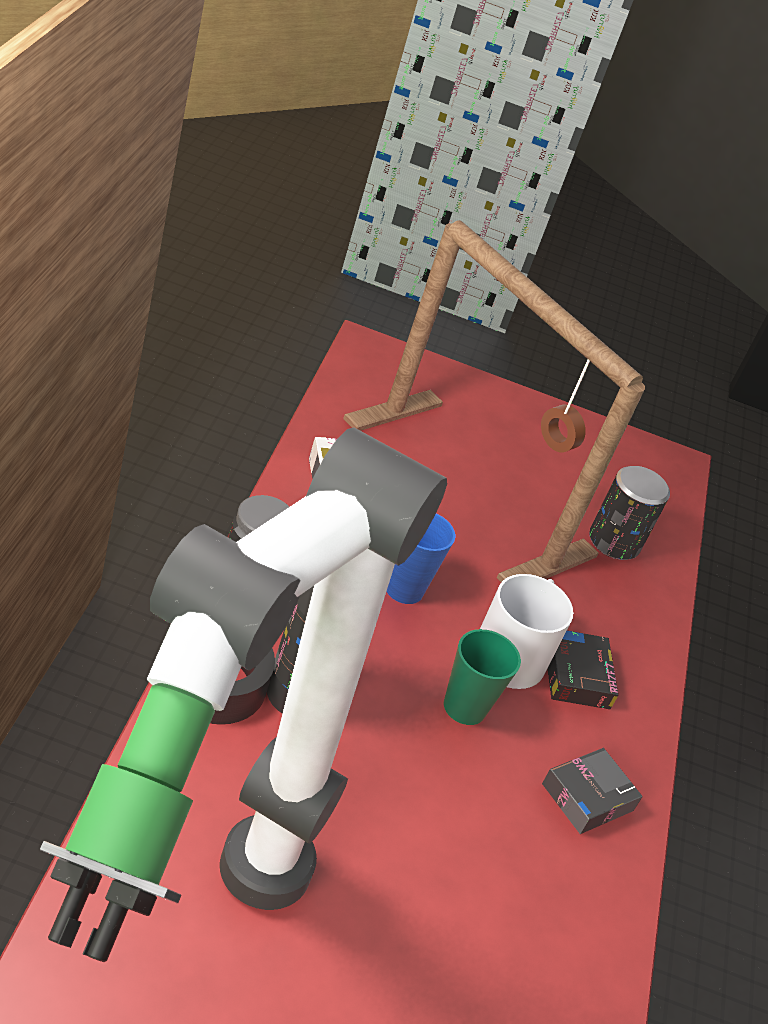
Camera-to-cup seen at x=422, y=563 range? Answer in a sentence.

That's 5.3 ft.

Would the box seen at x=583, y=671 be more than 4 ft from the camera in this shot? True or false?

True

Is the distance from the camera to the spot at pixel x=265, y=838 smaller than the distance from the camera to the spot at pixel x=623, y=100? True or false?

True

Does the spot at pixel x=483, y=722 lie beyond 12 ft of the camera? True or false?

False

Given the spot at pixel x=144, y=813 and the spot at pixel x=474, y=217, return the one farther from the camera. Answer in a sentence.

The spot at pixel x=474, y=217 sits farther back.

